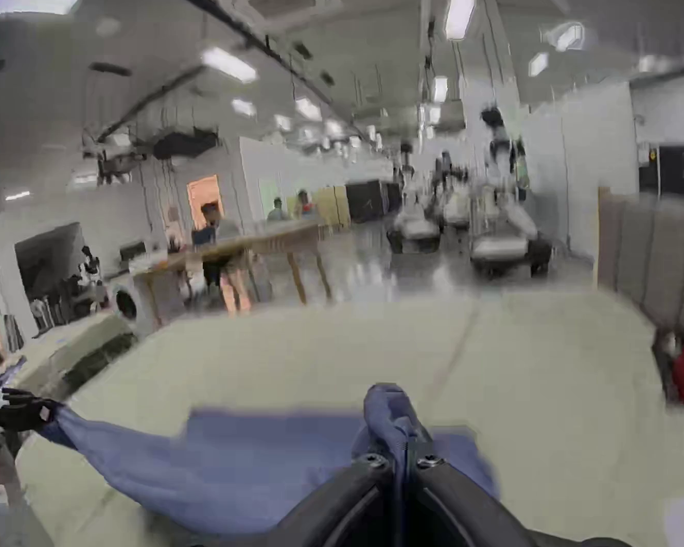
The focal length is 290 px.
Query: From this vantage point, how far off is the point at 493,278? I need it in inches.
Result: 87.1 in.
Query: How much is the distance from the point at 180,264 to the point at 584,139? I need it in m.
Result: 3.697 m.
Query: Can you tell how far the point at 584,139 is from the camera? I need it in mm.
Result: 1909 mm.
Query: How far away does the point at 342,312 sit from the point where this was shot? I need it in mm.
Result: 1025 mm.
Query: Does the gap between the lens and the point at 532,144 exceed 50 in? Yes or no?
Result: Yes.
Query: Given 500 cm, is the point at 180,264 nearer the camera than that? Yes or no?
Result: Yes.
